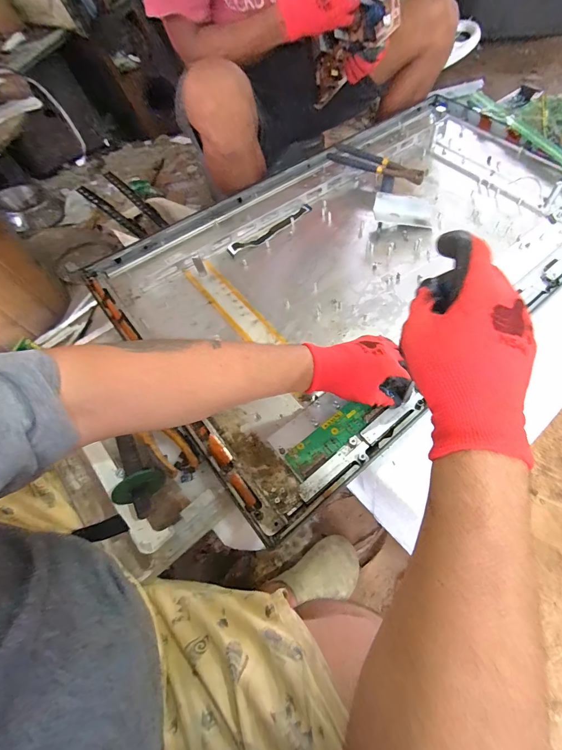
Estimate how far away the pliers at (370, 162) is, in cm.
76.5
